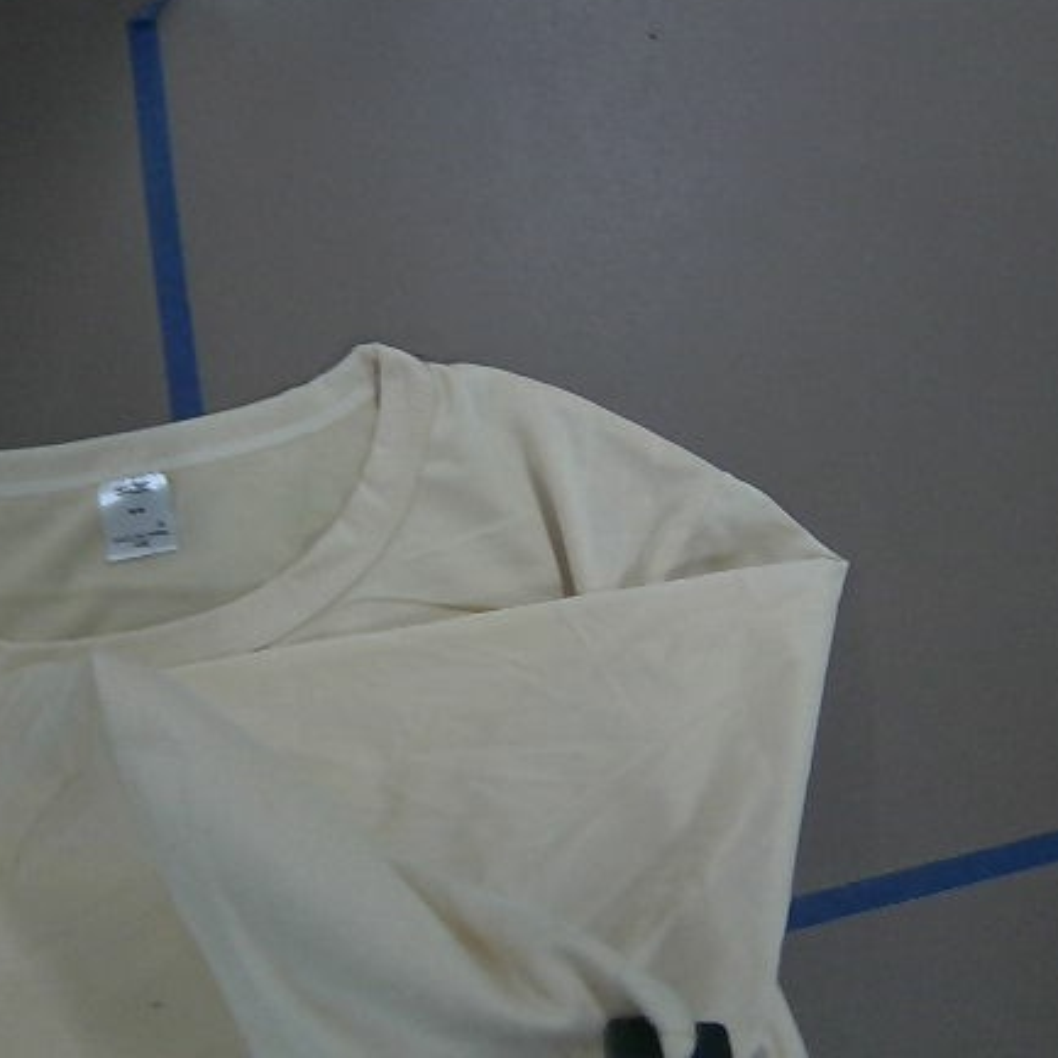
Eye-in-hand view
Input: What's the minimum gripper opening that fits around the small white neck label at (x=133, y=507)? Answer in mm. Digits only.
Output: 21
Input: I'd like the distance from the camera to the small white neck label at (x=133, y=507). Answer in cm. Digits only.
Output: 36.3
